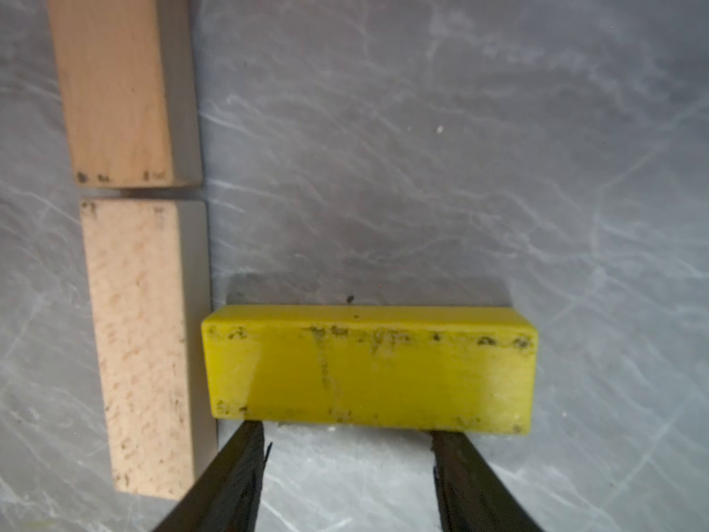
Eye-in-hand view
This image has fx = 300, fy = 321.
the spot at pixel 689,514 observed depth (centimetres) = 9.9
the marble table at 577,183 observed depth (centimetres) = 8.3
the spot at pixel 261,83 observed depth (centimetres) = 8.5
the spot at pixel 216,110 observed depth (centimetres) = 8.8
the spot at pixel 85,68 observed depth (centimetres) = 7.6
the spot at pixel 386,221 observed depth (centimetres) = 9.0
